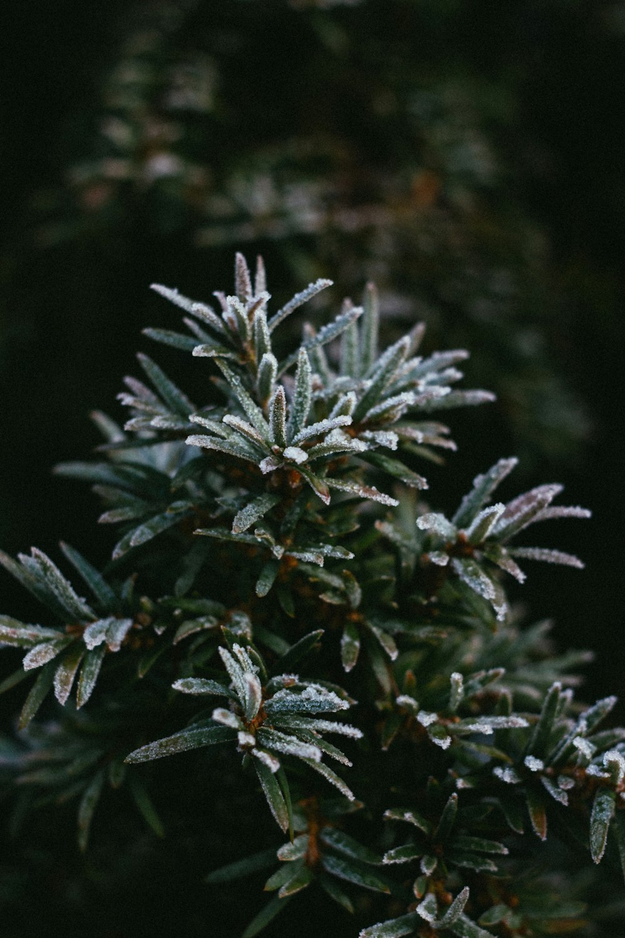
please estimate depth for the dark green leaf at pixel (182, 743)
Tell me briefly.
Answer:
The camera is separated from the dark green leaf at pixel (182, 743) by 20.7 cm.
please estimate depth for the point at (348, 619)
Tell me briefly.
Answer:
The camera is separated from the point at (348, 619) by 24.4 cm.
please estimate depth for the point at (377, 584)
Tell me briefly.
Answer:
The camera is separated from the point at (377, 584) by 24.3 cm.
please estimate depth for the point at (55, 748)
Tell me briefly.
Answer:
The camera is separated from the point at (55, 748) by 27.3 cm.
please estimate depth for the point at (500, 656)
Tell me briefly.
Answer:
The camera is separated from the point at (500, 656) by 28.9 cm.
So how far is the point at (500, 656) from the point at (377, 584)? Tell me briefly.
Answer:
distance from the point at (500, 656) to the point at (377, 584) is roughly 6.4 cm
